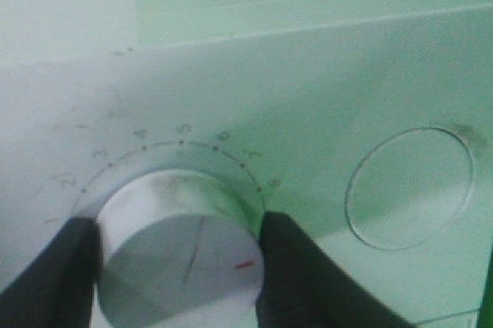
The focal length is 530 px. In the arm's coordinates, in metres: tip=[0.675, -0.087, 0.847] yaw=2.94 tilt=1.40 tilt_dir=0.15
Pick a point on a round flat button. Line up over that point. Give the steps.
Round flat button: at (408, 187)
Where the gripper would land: (170, 259)
Error right in the image ≈ -0.008 m (measured in the arm's xy plane; from this camera angle, the point appears right of the landing spot)
Error up in the image ≈ 0.003 m
Image right, in the arm's axes = (cos(yaw), sin(yaw)) = (cos(2.94), sin(2.94)) = (-0.980, 0.200)
Image up, in the arm's axes = (-sin(yaw), cos(yaw)) = (-0.200, -0.980)
Move = error right × image right + error up × image up = -0.008 × (-0.980, 0.200) + 0.003 × (-0.200, -0.980) = (0.007, -0.005) m
Target = tip + move = (0.675, -0.087) + (0.007, -0.005) = (0.682, -0.092) m
Length of the move = √(0.007² + (-0.005)²) = 0.009 m
Already lined up (within 0.02 m)? 0.009 < 0.02, so yes
